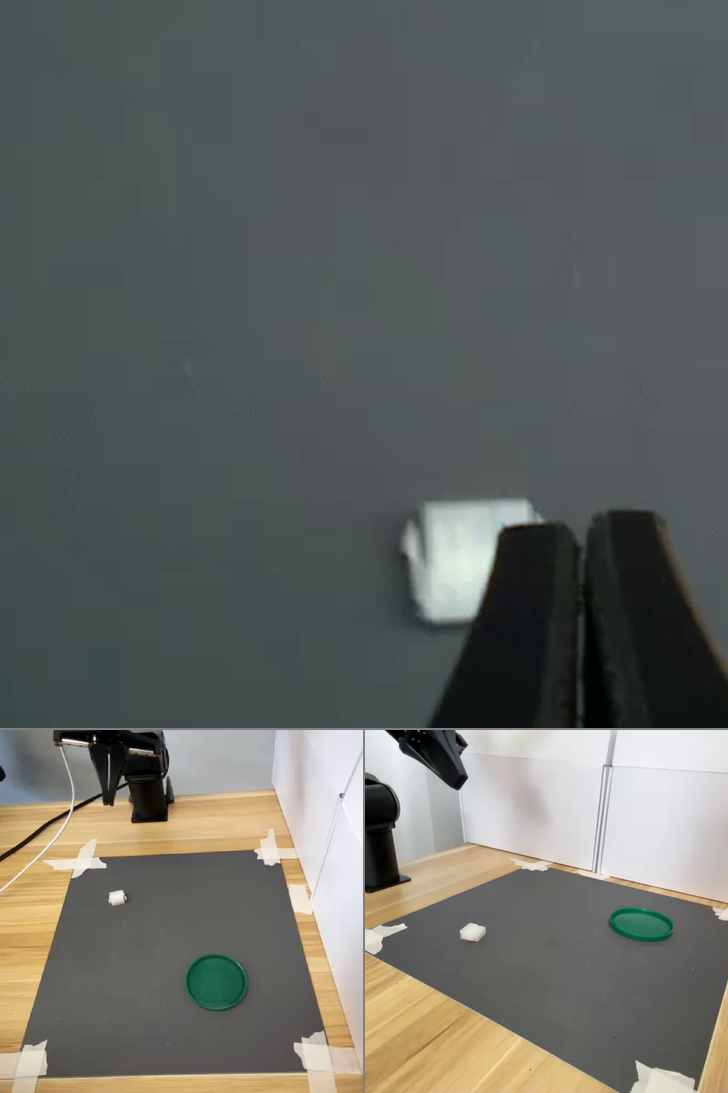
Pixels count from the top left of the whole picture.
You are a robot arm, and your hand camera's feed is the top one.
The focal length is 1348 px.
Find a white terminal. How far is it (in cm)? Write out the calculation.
Pixel: (462, 557)
Opposite edges: (414, 607), (489, 499)
Apparent size = √((489 - 414)² + (607 - 499)²) = 131 px
Real size ≈ 2.8 cm
Distance = focal length · real size / apparent size = 1348 · 2.8 / 131 = 28.8 cm
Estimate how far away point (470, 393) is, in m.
0.306
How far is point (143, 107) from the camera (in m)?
0.307
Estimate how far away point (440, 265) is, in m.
0.313
